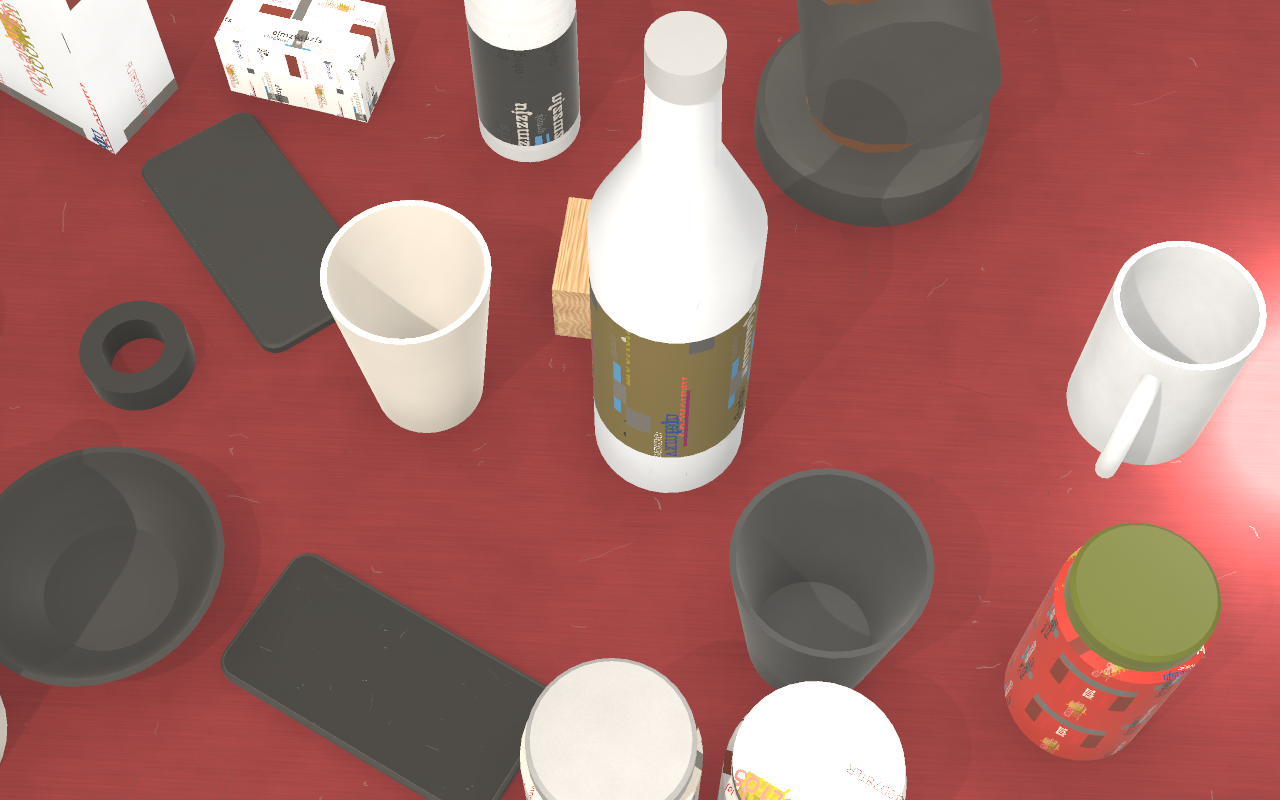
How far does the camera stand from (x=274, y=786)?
0.800 meters

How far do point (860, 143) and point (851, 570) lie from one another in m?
0.241

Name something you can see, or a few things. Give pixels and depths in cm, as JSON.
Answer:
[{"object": "bowl", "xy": [103, 565], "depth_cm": 84.7}]

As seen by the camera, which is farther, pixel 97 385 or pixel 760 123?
pixel 760 123

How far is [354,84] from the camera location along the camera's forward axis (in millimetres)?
951

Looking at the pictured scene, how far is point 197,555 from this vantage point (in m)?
0.839

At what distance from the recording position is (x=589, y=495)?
2.858 feet

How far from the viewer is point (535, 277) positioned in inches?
36.70

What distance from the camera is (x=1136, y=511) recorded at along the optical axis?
86.9 cm

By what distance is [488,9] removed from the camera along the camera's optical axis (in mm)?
868

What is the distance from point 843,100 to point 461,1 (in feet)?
0.905

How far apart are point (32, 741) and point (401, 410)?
0.233m

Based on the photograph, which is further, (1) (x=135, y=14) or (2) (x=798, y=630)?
(1) (x=135, y=14)

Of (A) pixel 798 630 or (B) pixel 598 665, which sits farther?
(A) pixel 798 630

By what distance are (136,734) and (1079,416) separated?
49.0 cm

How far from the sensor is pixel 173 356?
88.6 cm

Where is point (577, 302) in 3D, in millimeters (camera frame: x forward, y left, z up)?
(883, 32, 50)

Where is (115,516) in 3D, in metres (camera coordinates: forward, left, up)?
(0.856, 0.260, -0.058)
